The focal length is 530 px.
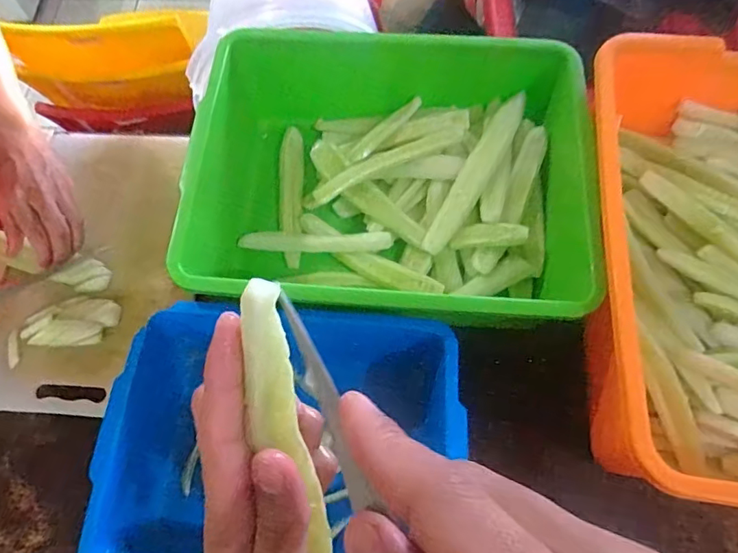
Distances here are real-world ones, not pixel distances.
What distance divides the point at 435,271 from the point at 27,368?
45.7 cm

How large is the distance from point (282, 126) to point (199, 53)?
0.14 metres

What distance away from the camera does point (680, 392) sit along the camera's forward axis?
0.51 metres

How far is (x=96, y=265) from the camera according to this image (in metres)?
0.58

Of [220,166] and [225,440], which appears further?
[220,166]

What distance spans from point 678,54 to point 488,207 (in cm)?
24.3

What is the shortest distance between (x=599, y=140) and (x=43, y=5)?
2079 mm

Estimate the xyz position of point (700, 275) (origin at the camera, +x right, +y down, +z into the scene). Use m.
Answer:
(0.333, -0.001, 0.548)

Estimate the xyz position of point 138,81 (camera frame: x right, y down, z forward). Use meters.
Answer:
(-0.371, -0.314, 0.829)

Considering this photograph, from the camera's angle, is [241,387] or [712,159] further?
[712,159]

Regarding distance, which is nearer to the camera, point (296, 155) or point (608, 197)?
point (608, 197)

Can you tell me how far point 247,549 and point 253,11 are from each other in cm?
68.0

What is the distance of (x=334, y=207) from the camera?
0.63 metres

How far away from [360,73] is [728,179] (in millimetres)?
422

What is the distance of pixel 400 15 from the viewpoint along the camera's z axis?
84.8 centimetres

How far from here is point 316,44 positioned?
0.62 meters

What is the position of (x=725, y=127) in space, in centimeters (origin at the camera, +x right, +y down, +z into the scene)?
(40.0, -16.8, 61.3)

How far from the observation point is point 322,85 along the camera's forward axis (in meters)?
0.65

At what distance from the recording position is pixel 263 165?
0.66m

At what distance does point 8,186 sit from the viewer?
0.54 meters

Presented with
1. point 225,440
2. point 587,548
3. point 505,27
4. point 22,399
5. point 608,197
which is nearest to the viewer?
point 587,548

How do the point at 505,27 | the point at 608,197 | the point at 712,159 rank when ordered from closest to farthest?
the point at 608,197, the point at 712,159, the point at 505,27

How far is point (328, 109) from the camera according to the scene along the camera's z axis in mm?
668
